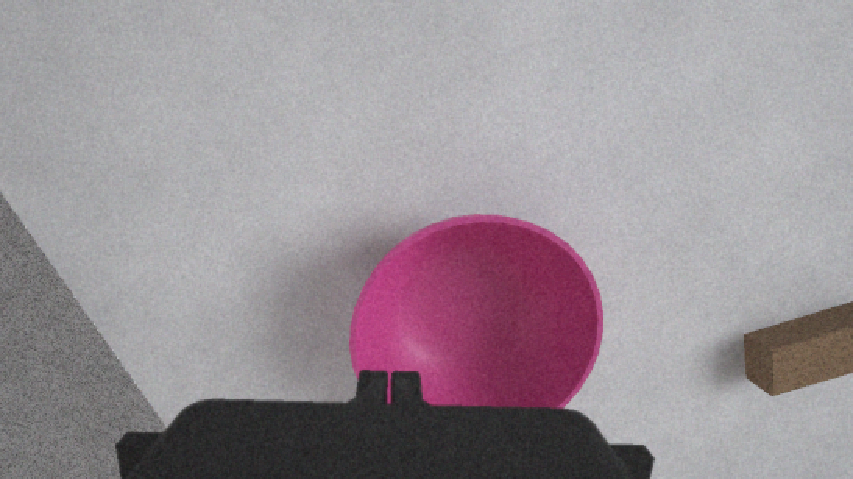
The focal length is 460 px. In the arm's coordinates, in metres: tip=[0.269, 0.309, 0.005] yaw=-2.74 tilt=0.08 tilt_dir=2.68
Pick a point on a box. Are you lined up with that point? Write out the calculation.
Box: at (817, 347)
Spot straight below the gripper: (383, 284)
Offset right in the image ≈ 0.264 m
Offset up in the image ≈ -0.035 m
Image right, in the arm's axes = (cos(yaw), sin(yaw)) = (cos(-2.74), sin(-2.74)) = (-0.920, -0.391)
Image up, in the arm's axes = (-sin(yaw), cos(yaw)) = (0.391, -0.920)
Move = offset right × image right + offset up × image up = 0.264 × (-0.920, -0.391) + (-0.035) × (0.391, -0.920) = (-0.257, -0.071) m
Goal = tip + move = (0.269, 0.309) + (-0.257, -0.071) = (0.012, 0.238) m
Distance to move = √((-0.257)² + (-0.071)²) = 0.267 m
Lined up (within 0.02 m)? 0.267 ≥ 0.02, so no
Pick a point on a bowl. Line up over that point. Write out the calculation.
Bowl: at (481, 314)
Spot straight below the gripper: (383, 284)
Offset right in the image ≈ 0.060 m
Offset up in the image ≈ -0.024 m
Image right, in the arm's axes = (cos(yaw), sin(yaw)) = (cos(-2.74), sin(-2.74)) = (-0.920, -0.391)
Image up, in the arm's axes = (-sin(yaw), cos(yaw)) = (0.391, -0.920)
Move = offset right × image right + offset up × image up = 0.060 × (-0.920, -0.391) + (-0.024) × (0.391, -0.920) = (-0.065, -0.001) m
Goal = tip + move = (0.269, 0.309) + (-0.065, -0.001) = (0.204, 0.308) m
Distance to move = √((-0.065)² + (-0.001)²) = 0.065 m
Already lined up (within 0.02 m)? 0.065 ≥ 0.02, so no
